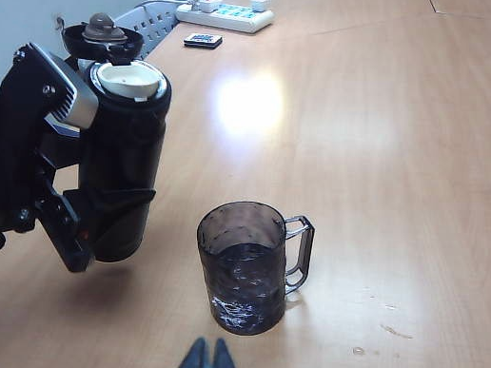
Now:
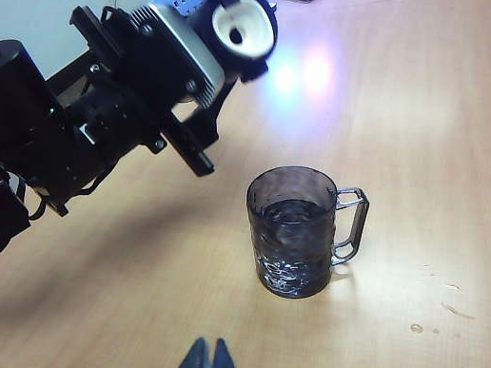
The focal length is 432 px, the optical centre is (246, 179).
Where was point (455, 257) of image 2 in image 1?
[393, 278]
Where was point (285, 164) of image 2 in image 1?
[232, 193]
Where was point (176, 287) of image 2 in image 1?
[121, 327]
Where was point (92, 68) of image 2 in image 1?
moved
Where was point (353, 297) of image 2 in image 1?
[302, 324]
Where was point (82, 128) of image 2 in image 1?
moved
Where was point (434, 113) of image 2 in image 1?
[371, 139]
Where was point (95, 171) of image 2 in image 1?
moved
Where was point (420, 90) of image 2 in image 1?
[358, 118]
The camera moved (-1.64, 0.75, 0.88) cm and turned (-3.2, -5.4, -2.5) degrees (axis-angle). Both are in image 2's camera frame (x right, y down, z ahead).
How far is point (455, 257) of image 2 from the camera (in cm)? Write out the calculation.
In image 1: (393, 278)
Lens distortion: small
With the camera's turn undone = (393, 278) rotated by (3.2, 5.4, 2.5) degrees = (434, 263)
Disparity in x = 434 − 455 = -21 px
Pixels from centre = 434 − 246 = 188 px
Depth = (focal length × move right − pixels from centre × move ahead) ÷ disparity = (432 × (-1.64) − 188 × 0.88) ÷ (-21) = (-708.48 − 165.44) ÷ (-21) = -873.92 ÷ (-21) = 41.6 cm
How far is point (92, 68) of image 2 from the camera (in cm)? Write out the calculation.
In image 1: it moved, so can't triangulate
Depth ≈ 34.8 cm
